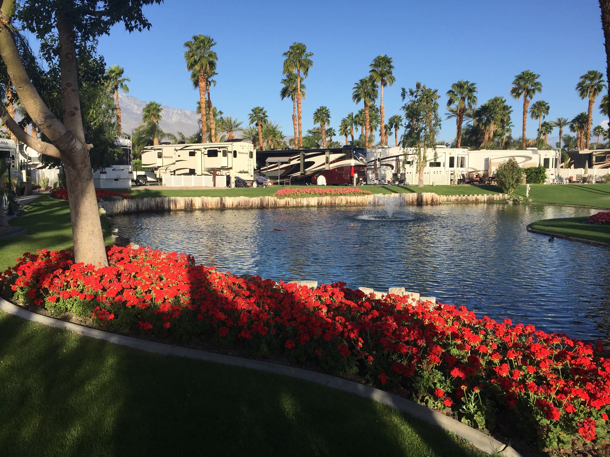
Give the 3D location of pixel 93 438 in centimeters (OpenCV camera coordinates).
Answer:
(-206, 205, 454)

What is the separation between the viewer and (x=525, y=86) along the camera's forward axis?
7750 cm

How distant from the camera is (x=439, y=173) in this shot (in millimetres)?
56500

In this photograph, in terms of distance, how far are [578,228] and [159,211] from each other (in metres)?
27.0

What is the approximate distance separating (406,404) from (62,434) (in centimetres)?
369

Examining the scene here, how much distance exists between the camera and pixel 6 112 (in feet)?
28.2

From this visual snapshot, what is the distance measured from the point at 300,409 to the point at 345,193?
38165mm

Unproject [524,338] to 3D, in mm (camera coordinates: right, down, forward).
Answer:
(3396, 1708, 7219)

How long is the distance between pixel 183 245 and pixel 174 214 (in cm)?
1410

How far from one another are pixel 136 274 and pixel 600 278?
13389 mm

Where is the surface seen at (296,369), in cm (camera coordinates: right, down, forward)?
(-12, 190, 627)

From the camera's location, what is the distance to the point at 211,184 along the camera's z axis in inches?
1946

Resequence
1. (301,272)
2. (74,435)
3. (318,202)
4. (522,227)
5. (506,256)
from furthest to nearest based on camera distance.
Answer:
(318,202)
(522,227)
(506,256)
(301,272)
(74,435)

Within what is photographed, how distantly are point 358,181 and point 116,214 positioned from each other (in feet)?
100

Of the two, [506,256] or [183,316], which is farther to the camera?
[506,256]

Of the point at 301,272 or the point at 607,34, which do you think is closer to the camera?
the point at 607,34

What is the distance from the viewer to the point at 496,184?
53.4m

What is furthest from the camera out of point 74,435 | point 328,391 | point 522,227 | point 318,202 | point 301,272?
point 318,202

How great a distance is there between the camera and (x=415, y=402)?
5586 mm

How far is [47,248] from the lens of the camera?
47.7ft

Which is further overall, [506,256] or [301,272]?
[506,256]

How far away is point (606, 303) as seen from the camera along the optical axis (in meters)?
11.8

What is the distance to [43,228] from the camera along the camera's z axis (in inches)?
733
